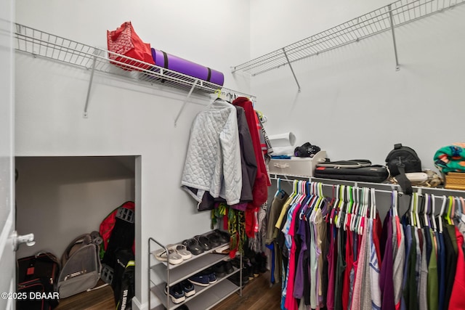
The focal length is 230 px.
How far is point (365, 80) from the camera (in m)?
1.549
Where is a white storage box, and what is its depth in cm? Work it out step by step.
Pixel: (296, 165)
Endpoints: (268, 169), (324, 160)
Apparent size = √((324 − 268)² + (169 − 160)²) = 57 px
Physical size ≈ 39.2 cm
Depth = focal length × physical size / apparent size = 230 × 39.2 / 57 = 158.2 cm
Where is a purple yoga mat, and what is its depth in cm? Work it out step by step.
Pixel: (187, 67)
Endpoints: (152, 54), (224, 80)
Apparent size = √((224 − 152)² + (80 − 54)²) = 77 px
Physical size ≈ 46.7 cm
Depth = focal length × physical size / apparent size = 230 × 46.7 / 77 = 139.5 cm
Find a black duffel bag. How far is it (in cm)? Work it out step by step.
Pixel: (352, 170)
Endpoints: (314, 169), (389, 173)
Apparent size = √((389 − 314)² + (173 − 169)²) = 75 px
Physical size ≈ 43.4 cm
Depth = focal length × physical size / apparent size = 230 × 43.4 / 75 = 133.1 cm
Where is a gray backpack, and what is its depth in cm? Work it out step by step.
Pixel: (80, 265)
Endpoints: (64, 298), (94, 231)
Apparent size = √((94 − 64)² + (298 − 231)²) = 73 px
Physical size ≈ 53.1 cm
Depth = focal length × physical size / apparent size = 230 × 53.1 / 73 = 167.3 cm
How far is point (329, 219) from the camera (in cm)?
132.7
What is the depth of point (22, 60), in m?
1.040
